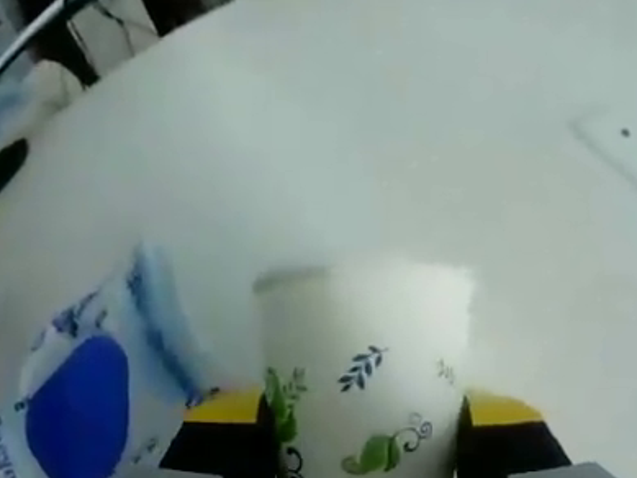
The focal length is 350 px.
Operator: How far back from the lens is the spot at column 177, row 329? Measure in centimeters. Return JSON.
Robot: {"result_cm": 16.1}
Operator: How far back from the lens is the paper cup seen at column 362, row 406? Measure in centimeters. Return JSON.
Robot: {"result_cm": 7.3}
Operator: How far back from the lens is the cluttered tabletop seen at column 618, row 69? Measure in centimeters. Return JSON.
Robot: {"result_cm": 20.1}
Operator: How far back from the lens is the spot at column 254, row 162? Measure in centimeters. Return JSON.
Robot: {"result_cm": 21.4}
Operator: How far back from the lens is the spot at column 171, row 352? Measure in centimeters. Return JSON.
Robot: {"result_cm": 15.0}
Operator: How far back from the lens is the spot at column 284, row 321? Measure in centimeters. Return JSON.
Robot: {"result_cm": 8.6}
